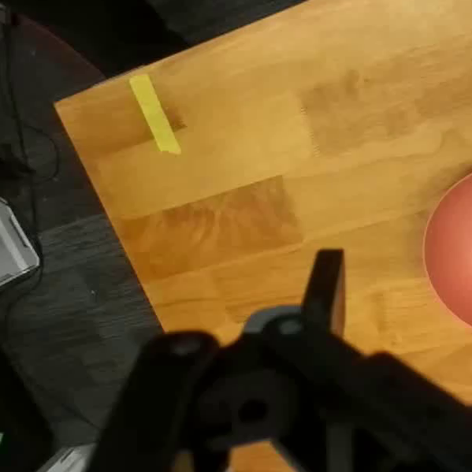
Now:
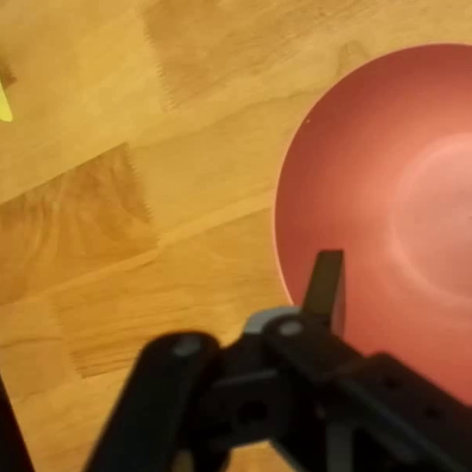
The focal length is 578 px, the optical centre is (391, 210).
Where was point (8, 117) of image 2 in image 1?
[176, 150]
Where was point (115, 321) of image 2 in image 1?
[265, 287]
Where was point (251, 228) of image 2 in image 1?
[374, 232]
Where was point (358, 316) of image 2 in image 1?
[457, 287]
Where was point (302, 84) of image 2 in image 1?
[415, 150]
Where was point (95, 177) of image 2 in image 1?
[254, 195]
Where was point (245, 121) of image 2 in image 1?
[374, 169]
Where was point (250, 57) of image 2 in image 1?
[380, 131]
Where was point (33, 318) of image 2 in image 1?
[194, 286]
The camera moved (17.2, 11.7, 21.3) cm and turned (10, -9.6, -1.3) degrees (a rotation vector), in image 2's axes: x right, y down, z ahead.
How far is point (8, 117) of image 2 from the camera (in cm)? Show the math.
In image 1: (176, 150)
Lens distortion: small
Corrected for the turn = (176, 150) rotated by (-10, 9.6, 1.3) degrees = (282, 248)
Disparity in x = 282 - 8 = 274 px
Pixels from centre = 282 - 391 = -109 px
Depth = (focal length · move right - pixels from centre · move ahead) / disparity = (578 · 17.2 - (-109) · 21.3) / 274 = (9941.6 - (-2321.7)) / 274 = 12263.3 / 274 = 44.8 cm
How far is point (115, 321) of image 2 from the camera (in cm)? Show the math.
In image 1: (265, 287)
Lens distortion: small
Corrected for the turn = (265, 287) rotated by (-10, 9.6, 1.3) degrees = (358, 389)
Disparity in x = 358 - 115 = 243 px
Pixels from centre = 358 - 391 = -33 px
Depth = (focal length · move right - pixels from centre · move ahead) / disparity = (578 · 17.2 - (-33) · 21.3) / 243 = (9941.6 - (-702.9)) / 243 = 10644.5 / 243 = 43.8 cm
